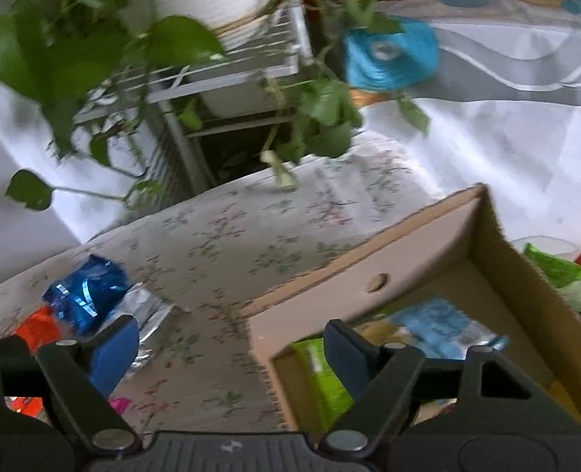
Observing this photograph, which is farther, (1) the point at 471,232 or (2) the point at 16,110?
(2) the point at 16,110

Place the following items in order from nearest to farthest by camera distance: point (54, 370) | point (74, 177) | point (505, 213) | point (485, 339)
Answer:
point (54, 370) → point (485, 339) → point (74, 177) → point (505, 213)

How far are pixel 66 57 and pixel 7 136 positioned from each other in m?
0.15

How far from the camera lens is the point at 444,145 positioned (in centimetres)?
47.0

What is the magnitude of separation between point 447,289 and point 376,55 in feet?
0.82

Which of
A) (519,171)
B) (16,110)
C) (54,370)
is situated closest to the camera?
(54,370)

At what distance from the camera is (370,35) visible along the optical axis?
0.36 metres

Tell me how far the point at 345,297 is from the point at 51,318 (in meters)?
0.31

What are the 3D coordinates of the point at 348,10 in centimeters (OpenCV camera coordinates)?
(6.7, -22.7, 35.4)

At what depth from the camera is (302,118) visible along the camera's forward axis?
14.96 inches

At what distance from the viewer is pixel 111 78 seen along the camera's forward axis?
0.31 meters

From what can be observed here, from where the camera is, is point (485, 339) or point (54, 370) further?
point (485, 339)

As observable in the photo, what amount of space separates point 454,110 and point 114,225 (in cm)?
46.9

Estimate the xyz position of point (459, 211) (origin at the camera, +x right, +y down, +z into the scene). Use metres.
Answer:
(0.120, -0.017, 0.262)

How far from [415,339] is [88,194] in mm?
414

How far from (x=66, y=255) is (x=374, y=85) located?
42.7cm

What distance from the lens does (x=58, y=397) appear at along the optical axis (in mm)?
62

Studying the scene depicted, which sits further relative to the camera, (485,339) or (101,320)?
(101,320)

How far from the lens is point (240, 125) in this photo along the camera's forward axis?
63.2cm

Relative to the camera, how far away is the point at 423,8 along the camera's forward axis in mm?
377

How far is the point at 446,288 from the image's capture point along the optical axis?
29.9cm

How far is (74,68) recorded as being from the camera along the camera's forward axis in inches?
9.48

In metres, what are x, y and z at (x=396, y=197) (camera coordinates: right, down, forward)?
(0.110, -0.039, 0.398)
